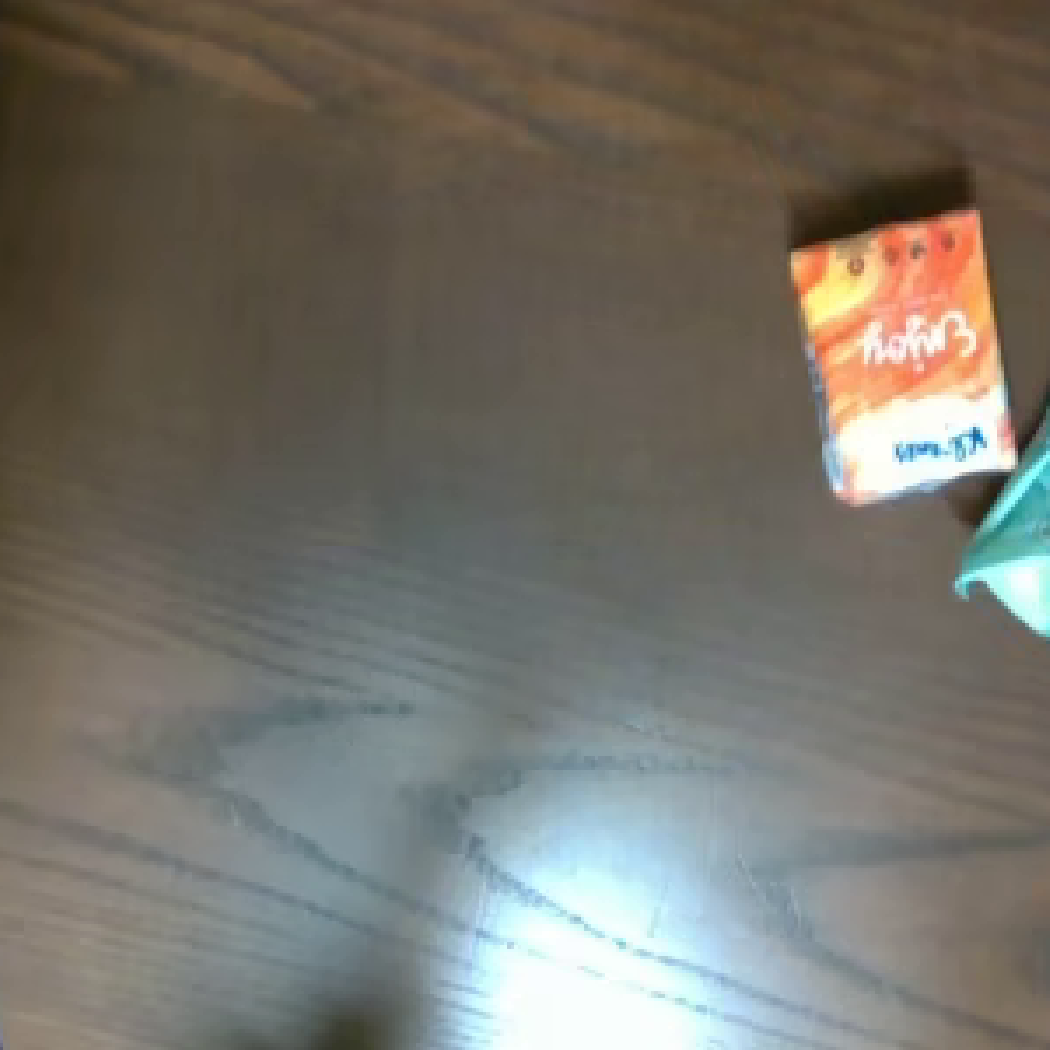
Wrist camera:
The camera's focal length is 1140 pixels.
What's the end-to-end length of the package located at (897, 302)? 73 millimeters
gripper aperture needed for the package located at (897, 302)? 50 millimeters
